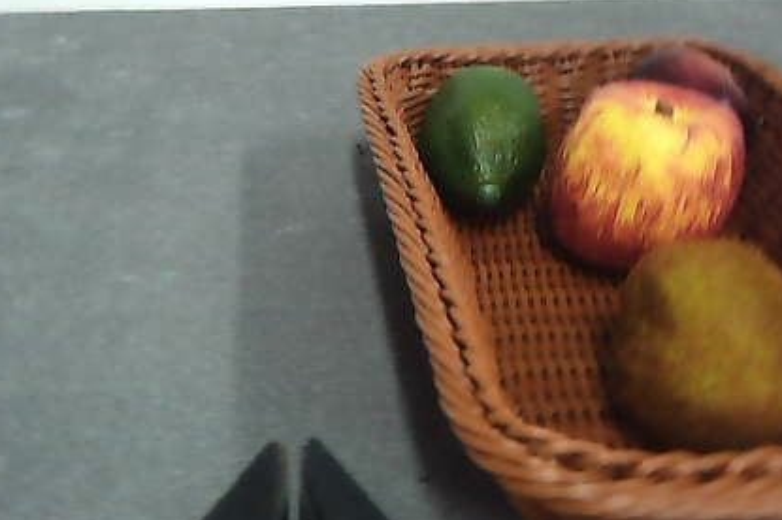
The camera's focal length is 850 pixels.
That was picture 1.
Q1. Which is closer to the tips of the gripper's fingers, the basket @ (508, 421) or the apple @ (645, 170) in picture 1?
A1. the basket

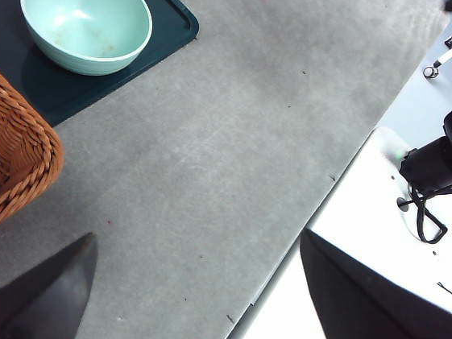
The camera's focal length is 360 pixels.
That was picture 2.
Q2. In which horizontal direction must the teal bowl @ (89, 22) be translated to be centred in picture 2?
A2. right

